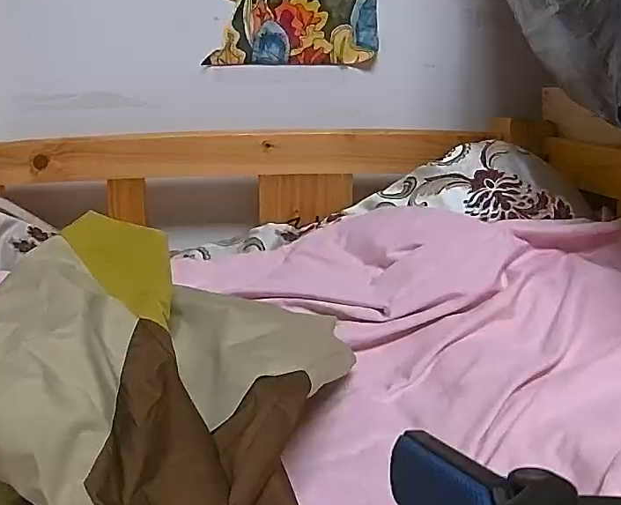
The surface at column 121, row 493 from the surface at column 117, row 132, distance?
1: 202 millimeters 2: 626 millimeters 3: 356 millimeters 4: 115 millimeters
-> 2
From the camera, how far is the surface at column 5, row 129?
1: 123 millimeters 2: 815 millimeters 3: 434 millimeters 4: 231 millimeters
-> 2
Can you tell me whether the surface at column 572, row 393 or the surface at column 406, row 271 is closer to the camera?
1: the surface at column 406, row 271 2: the surface at column 572, row 393
-> 2
Need depth of the surface at column 210, row 109 from the camera.
1: 1814 millimeters 2: 849 millimeters
-> 2
Range to the surface at column 333, row 53?
1: 856 millimeters 2: 3265 millimeters 3: 1672 millimeters
-> 1
